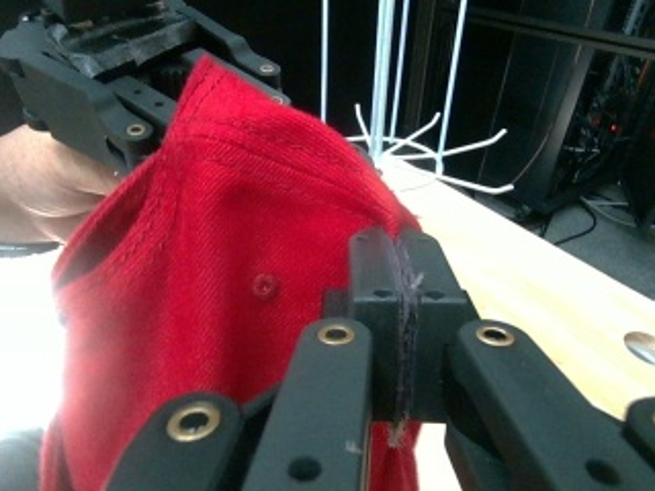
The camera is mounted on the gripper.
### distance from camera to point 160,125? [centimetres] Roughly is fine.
approximately 15 cm

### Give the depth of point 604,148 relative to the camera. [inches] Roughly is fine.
approximately 72 in

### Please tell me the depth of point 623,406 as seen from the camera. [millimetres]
approximately 404 mm

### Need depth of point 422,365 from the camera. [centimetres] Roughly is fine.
approximately 8 cm

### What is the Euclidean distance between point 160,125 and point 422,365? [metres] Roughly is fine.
approximately 0.12 m

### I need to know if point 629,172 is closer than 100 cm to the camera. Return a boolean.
false

